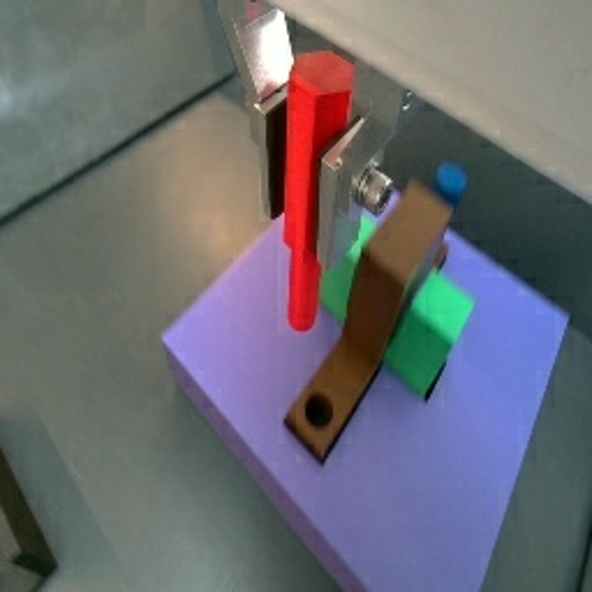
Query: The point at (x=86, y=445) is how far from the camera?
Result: 277 mm
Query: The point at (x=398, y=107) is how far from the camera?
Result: 97 mm
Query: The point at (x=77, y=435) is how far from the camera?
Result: 280 mm
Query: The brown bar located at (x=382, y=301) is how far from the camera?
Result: 214 mm
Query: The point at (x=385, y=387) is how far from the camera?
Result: 254 mm
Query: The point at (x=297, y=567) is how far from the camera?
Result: 247 mm
